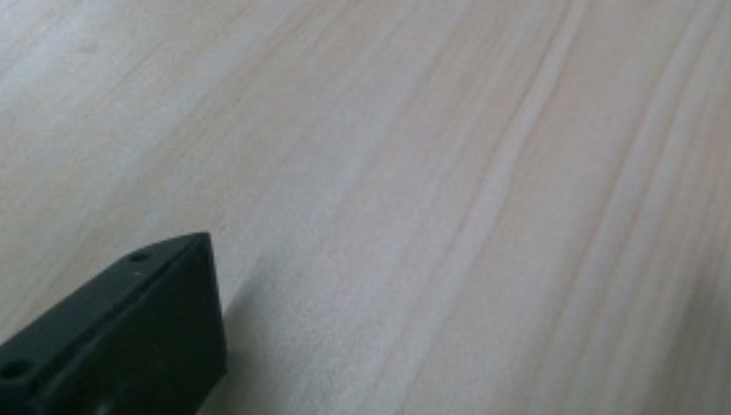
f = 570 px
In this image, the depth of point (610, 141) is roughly 11.3cm.
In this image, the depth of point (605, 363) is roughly 9.3cm.
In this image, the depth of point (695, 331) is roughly 9.3cm.
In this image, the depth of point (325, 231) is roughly 11.0cm.
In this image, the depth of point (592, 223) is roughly 10.5cm.
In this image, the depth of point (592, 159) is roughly 11.1cm.
